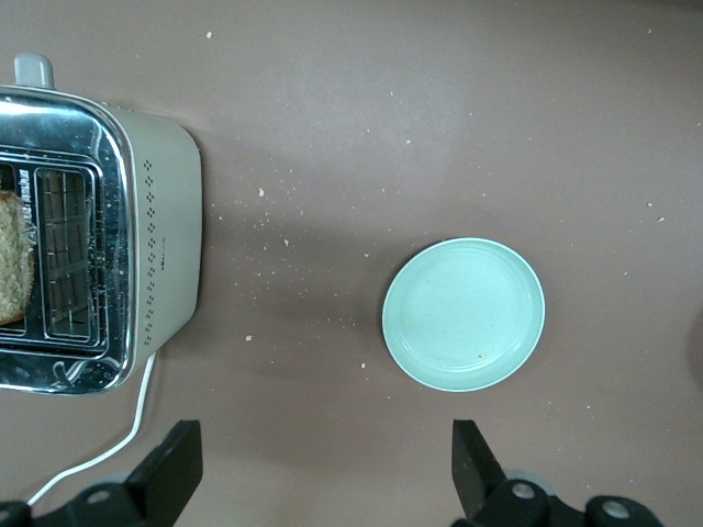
1. Would the bread slice at column 15, row 251 appear on the right or left if this photo were shown unmirrored?
Left.
2. If this photo were rotated 180 degrees, which side would the mint-green plate at column 465, row 304 be on, right or left?
Left.
